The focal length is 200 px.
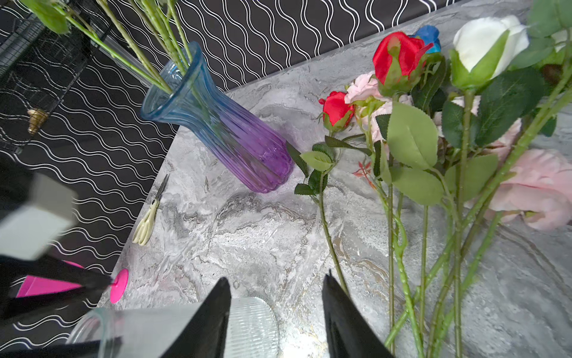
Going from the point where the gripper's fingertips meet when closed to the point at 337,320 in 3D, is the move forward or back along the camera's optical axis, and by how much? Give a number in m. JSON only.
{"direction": "back", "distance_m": 0.020}

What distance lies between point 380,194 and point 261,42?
0.458 m

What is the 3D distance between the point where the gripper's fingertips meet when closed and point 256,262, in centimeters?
24.7

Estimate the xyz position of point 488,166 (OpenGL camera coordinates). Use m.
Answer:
(0.195, 0.006, -0.183)

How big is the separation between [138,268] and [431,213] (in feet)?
2.021

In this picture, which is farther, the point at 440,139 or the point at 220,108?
the point at 220,108

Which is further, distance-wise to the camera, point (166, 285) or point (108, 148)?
point (108, 148)

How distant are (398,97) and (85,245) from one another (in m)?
0.814

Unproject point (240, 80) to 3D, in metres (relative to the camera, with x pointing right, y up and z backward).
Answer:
(-0.112, 0.275, -0.635)

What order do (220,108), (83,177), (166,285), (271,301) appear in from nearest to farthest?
(220,108) → (271,301) → (166,285) → (83,177)

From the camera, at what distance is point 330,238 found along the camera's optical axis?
10.77 inches

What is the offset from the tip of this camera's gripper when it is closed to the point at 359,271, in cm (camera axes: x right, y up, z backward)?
(10.2, -6.0, -14.7)

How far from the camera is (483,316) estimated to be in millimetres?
177

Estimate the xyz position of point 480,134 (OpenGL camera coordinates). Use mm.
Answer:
(182, 32, -178)

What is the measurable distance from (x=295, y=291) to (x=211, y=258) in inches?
7.22

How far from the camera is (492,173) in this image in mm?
183

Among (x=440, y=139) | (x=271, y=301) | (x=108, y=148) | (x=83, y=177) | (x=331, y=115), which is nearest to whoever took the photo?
(x=440, y=139)

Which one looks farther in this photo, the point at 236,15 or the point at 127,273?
the point at 127,273

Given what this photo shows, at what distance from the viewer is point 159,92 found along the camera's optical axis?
0.251 metres

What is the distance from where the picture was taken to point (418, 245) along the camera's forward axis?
0.726ft

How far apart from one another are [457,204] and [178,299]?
45.1 cm

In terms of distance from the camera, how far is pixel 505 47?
6.77 inches

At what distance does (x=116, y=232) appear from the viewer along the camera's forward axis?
0.634m

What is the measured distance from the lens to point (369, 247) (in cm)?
24.6

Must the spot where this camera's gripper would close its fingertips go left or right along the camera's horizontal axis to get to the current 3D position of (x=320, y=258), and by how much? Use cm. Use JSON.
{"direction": "right", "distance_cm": 6.1}

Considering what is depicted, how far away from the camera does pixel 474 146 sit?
0.613 ft

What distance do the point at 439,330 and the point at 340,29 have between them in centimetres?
48.8
